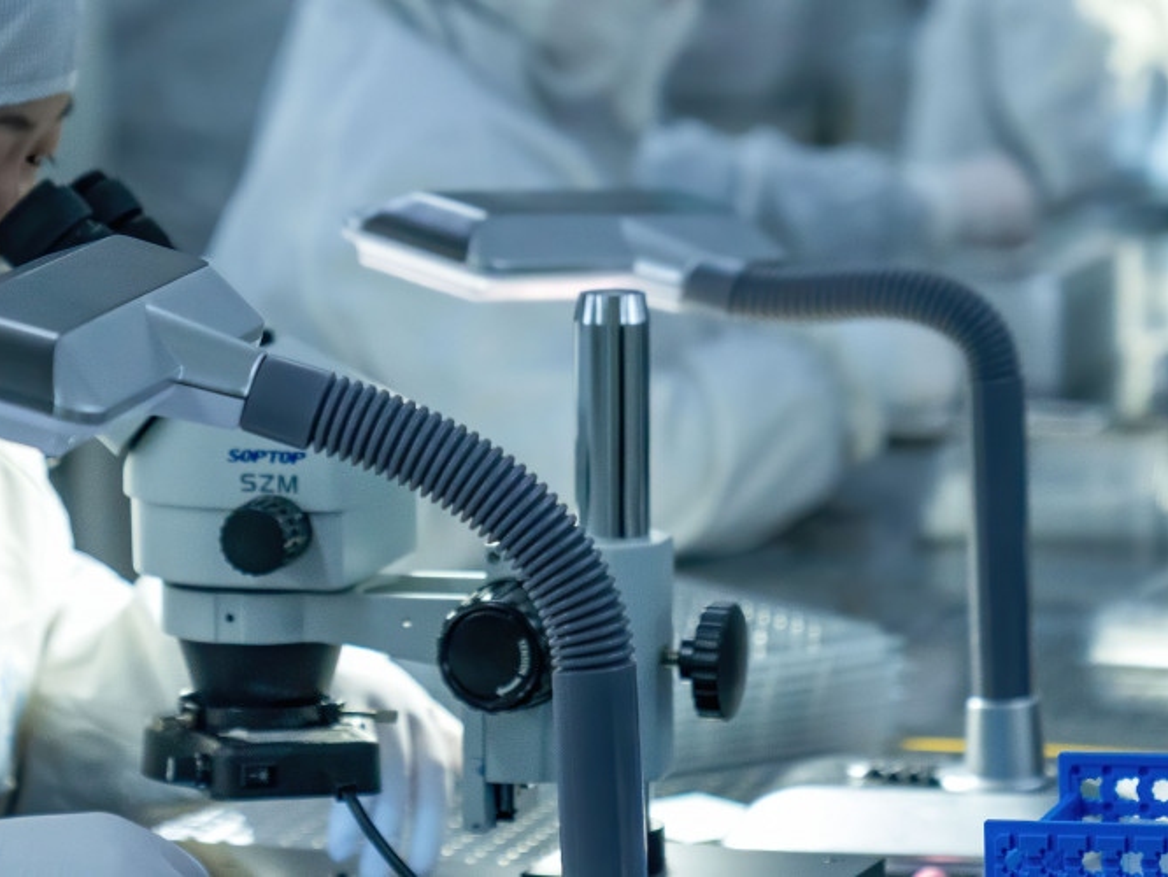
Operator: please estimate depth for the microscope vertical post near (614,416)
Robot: about 153.8 centimetres
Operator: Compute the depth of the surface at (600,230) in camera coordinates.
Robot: about 171.4 centimetres
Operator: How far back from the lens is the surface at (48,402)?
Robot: about 128.8 centimetres
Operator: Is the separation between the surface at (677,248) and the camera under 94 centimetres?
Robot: nope
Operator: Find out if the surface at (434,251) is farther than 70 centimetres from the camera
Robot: yep
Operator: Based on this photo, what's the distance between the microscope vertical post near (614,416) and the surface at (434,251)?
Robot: about 18.3 centimetres
